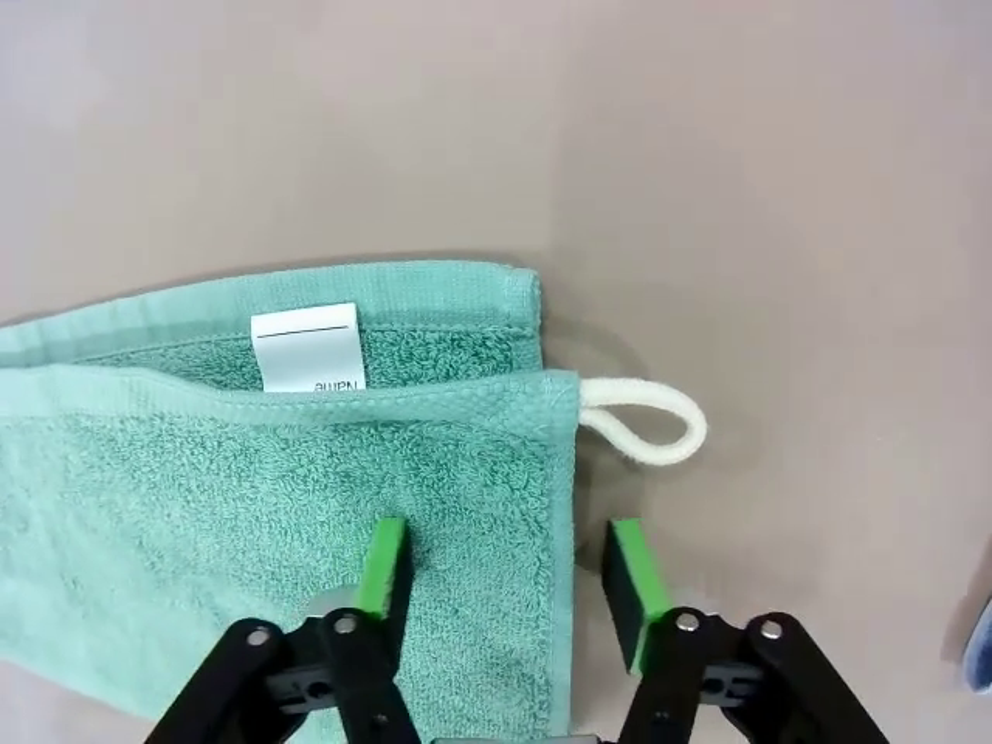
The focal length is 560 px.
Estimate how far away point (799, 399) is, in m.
0.13
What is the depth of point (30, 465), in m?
0.17
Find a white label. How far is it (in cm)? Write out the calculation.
Position in the image: (307, 349)
Opposite edges: (302, 308), (312, 391)
Apparent size = √((312 − 302)² + (391 − 308)²) = 84 px
Actual size ≈ 2.2 cm
Depth = focal length × actual size / apparent size = 560 × 2.2 / 84 = 14.7 cm
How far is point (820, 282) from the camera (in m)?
0.12
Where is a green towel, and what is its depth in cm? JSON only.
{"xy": [180, 499], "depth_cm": 15.7}
